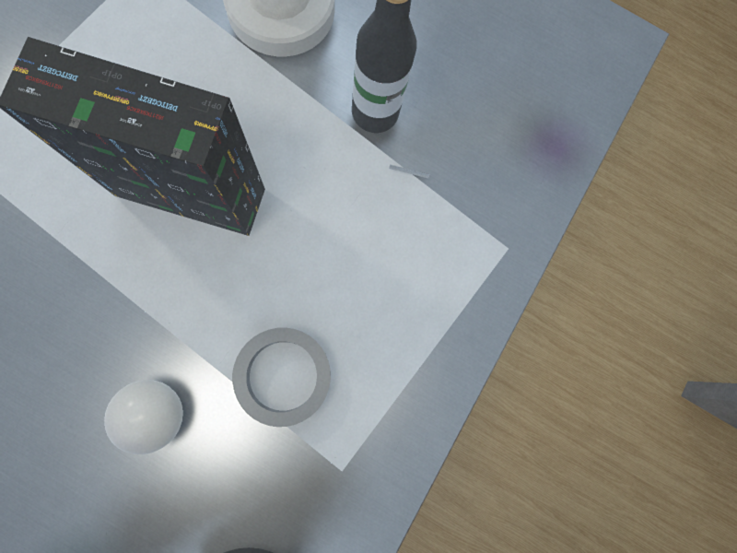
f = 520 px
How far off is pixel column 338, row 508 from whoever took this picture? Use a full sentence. Looking through the camera, pixel column 338, row 508 is about 22.2 in away.
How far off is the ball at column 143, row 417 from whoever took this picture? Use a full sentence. Looking through the camera, the ball at column 143, row 417 is about 19.6 in away.
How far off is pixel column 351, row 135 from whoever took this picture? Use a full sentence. Looking through the camera, pixel column 351, row 135 is about 25.0 in away.
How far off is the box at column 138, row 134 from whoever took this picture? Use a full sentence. Looking through the camera, the box at column 138, row 134 is about 15.5 in away.
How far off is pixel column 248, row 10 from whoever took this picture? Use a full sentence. Looking through the camera, pixel column 248, row 10 is about 24.3 in away.
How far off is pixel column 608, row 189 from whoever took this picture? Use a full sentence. Looking through the camera, pixel column 608, row 189 is about 60.5 in away.
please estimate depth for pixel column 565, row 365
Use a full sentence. The distance from the camera to pixel column 565, row 365 is 56.7 in.
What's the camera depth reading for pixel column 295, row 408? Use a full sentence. The depth of pixel column 295, row 408 is 22.2 in.
